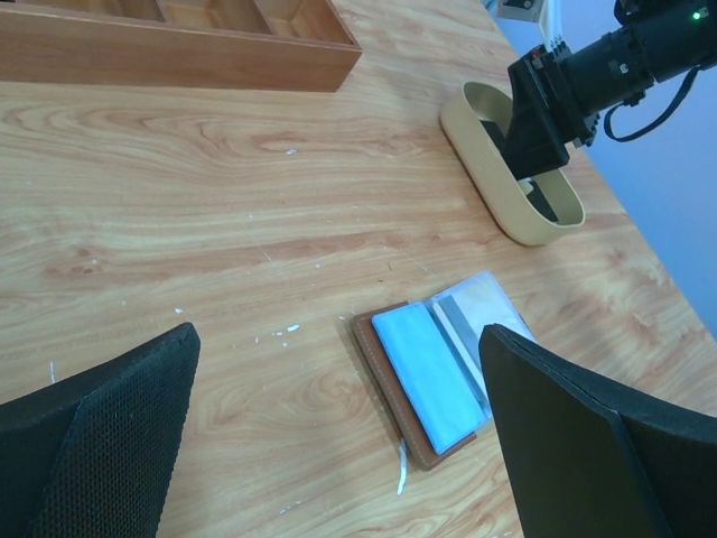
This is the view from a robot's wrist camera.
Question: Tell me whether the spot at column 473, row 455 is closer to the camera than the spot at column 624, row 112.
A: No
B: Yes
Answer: B

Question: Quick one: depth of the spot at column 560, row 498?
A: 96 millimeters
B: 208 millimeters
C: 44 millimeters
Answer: A

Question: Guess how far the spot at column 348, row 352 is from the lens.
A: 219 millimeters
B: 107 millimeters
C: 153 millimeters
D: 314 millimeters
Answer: D

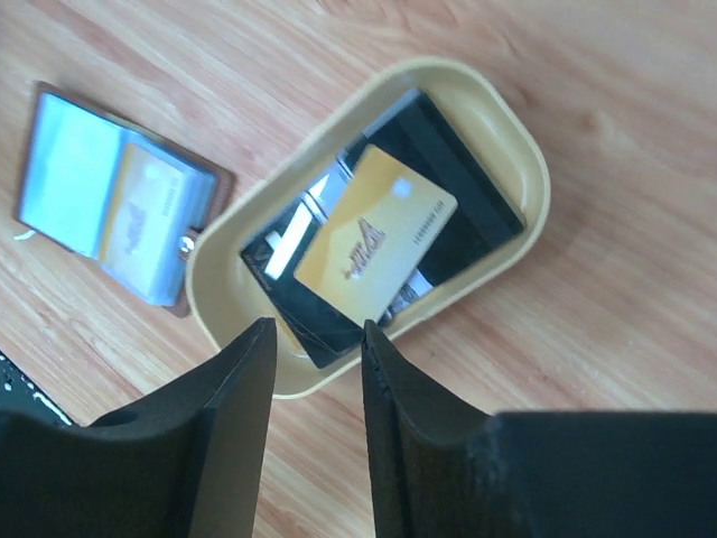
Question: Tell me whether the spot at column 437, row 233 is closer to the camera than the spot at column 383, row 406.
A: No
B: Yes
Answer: A

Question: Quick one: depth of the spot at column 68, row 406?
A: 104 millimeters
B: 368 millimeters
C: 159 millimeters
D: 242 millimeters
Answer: B

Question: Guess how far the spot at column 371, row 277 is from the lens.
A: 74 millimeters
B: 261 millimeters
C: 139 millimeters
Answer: B

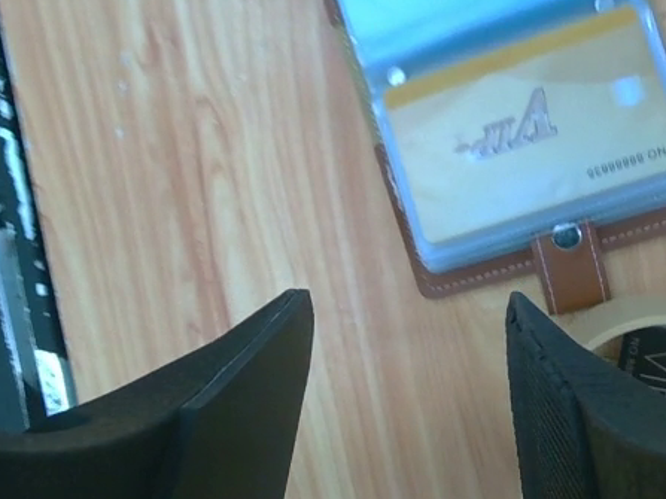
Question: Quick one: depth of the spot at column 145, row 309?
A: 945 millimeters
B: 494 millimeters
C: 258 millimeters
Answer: C

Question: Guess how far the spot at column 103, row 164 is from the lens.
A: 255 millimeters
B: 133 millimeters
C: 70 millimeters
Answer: A

